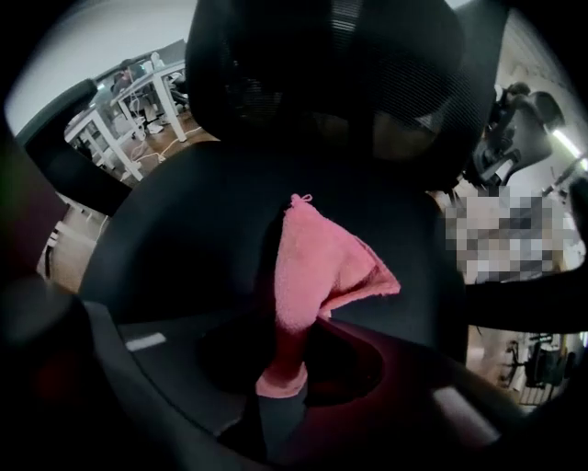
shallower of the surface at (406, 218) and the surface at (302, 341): The surface at (302, 341).
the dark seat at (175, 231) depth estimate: 0.117 meters.
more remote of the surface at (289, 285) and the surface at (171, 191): The surface at (171, 191).
